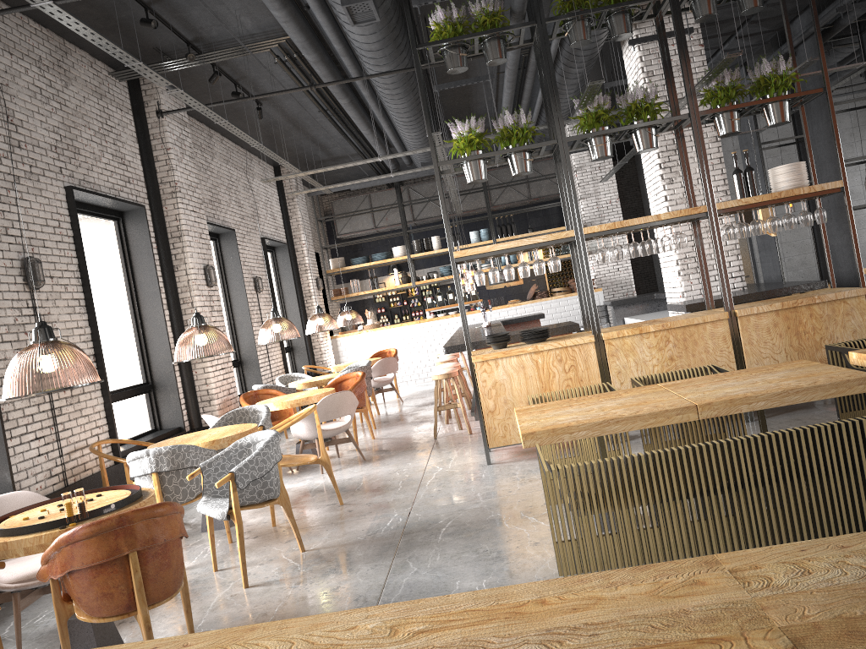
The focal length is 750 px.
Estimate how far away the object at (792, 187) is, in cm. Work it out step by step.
Opposite edges: (771, 189), (808, 182)
Actual size ≈ 35.6 cm
Size in pixels = √((808 − 771)² + (189 − 182)²) = 38 px
Depth = focal length × actual size ÷ size in pixels = 750 × 35.6 ÷ 38 = 702.6 cm
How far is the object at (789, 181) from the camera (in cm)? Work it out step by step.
Opposite edges: (770, 183), (808, 181)
Actual size ≈ 36.8 cm
Size in pixels = √((808 − 770)² + (183 − 181)²) = 38 px
Depth = focal length × actual size ÷ size in pixels = 750 × 36.8 ÷ 38 = 726.3 cm
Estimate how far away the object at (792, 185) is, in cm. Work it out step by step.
Opposite edges: (771, 188), (808, 181)
Actual size ≈ 35.9 cm
Size in pixels = √((808 − 771)² + (188 − 181)²) = 38 px
Depth = focal length × actual size ÷ size in pixels = 750 × 35.9 ÷ 38 = 708.6 cm
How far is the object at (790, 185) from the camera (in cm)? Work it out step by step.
Opposite edges: (771, 186), (809, 184)
Actual size ≈ 36.4 cm
Size in pixels = √((809 − 771)² + (186 − 184)²) = 38 px
Depth = focal length × actual size ÷ size in pixels = 750 × 36.4 ÷ 38 = 718.4 cm
